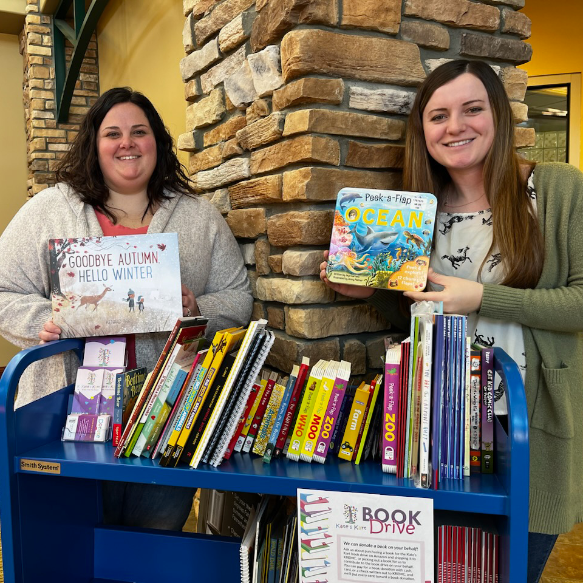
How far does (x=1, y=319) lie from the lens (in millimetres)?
1575

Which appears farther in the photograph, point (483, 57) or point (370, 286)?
point (483, 57)

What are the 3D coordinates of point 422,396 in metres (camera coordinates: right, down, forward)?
(0.26, 0.21, 1.09)

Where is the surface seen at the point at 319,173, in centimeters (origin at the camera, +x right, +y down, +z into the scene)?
(8, -33, 153)

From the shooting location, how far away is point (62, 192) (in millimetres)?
1678

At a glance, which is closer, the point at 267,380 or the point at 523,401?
the point at 523,401

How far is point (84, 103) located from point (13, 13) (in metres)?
0.96

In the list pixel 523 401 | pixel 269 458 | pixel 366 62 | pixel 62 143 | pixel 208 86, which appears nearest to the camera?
pixel 523 401

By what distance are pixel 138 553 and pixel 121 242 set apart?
0.93 metres

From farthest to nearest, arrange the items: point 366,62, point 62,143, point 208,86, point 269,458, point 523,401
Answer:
point 62,143, point 208,86, point 366,62, point 269,458, point 523,401

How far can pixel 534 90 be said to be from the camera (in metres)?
3.98

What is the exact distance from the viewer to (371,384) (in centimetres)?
127

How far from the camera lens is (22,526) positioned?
4.36ft

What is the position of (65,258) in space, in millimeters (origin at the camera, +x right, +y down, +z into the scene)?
(-607, -89, 1465)

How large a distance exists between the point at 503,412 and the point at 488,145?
663 mm

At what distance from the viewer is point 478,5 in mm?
1695

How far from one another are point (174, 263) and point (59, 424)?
525 mm

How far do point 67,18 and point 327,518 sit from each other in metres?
5.32

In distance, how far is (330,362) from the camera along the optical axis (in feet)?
4.38

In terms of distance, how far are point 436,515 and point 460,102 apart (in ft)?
3.26

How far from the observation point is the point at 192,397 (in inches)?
50.3

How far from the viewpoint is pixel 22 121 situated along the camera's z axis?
5.26 m

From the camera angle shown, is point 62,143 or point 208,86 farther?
point 62,143
